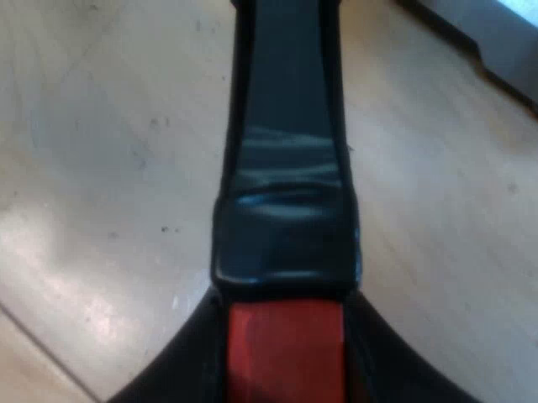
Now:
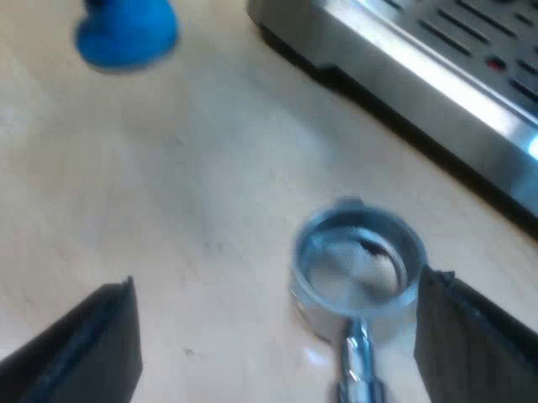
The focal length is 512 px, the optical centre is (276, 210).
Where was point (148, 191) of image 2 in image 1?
[81, 85]
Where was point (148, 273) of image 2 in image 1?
[106, 171]
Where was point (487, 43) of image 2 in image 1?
out of view
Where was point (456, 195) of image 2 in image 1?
[390, 30]
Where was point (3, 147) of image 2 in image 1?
out of view
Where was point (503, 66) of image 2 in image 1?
out of view
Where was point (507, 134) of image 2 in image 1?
out of view
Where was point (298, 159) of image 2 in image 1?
[225, 18]
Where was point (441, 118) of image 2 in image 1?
out of view
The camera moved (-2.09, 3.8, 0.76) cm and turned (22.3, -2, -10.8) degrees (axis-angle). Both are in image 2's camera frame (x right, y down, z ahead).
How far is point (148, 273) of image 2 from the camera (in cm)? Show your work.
Same point in image 1: (106, 171)
Lens distortion: small
Without the rotation = (106, 171) rotated by (-22.3, 2, 10.8) degrees = (111, 343)
Disparity in y = 343 - 273 = 70 px
Pixels from centre = 343 - 210 = 133 px
Depth = (focal length × move down - pixels from centre × move ahead) / disparity = (512 × 3.8 - 133 × 0.76) / 70 = (1945.6 - 101.08) / 70 = 1844.52 / 70 = 26.4 cm
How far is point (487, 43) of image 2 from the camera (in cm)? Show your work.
Same point in image 1: out of view, so can't triangulate
Estimated depth ≈ 28.1 cm
